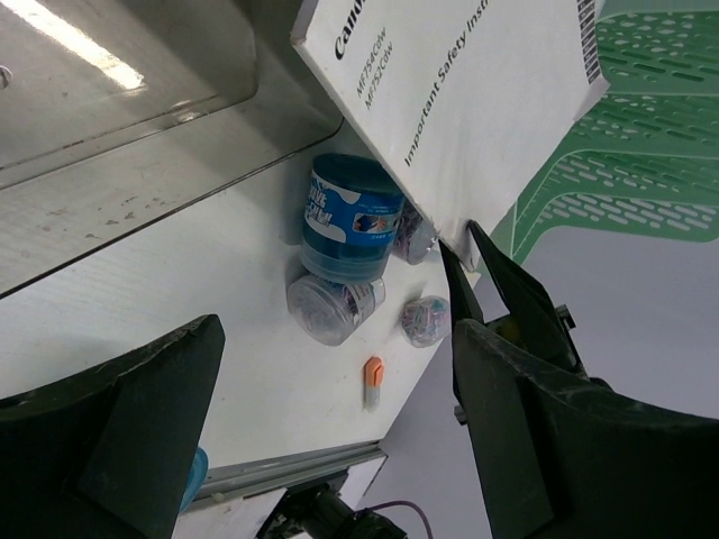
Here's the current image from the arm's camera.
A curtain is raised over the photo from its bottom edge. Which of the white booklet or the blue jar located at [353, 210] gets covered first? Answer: The blue jar
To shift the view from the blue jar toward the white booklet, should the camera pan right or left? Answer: Right
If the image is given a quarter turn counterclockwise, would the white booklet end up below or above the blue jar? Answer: Above
